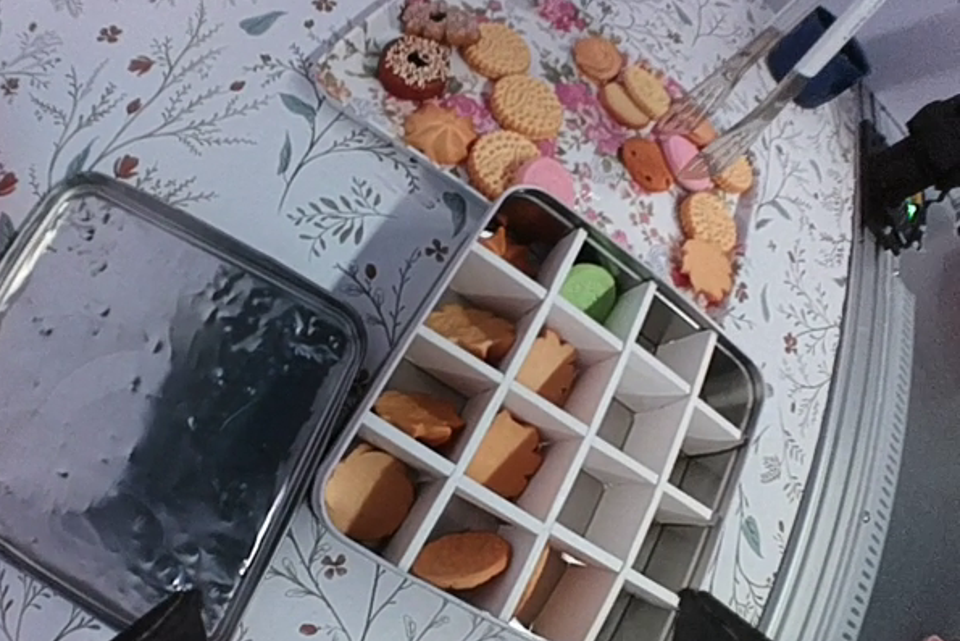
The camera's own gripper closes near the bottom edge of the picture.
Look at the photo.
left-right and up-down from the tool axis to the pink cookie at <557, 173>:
right 6.6 centimeters / up 5.0 centimeters
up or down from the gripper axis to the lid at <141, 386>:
down
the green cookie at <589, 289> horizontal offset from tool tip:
right 7.6 centimeters
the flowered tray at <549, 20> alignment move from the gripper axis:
right 8.3 centimeters / up 15.9 centimeters
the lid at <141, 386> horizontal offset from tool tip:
left 13.7 centimeters
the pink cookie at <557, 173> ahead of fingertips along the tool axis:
25.1 centimeters
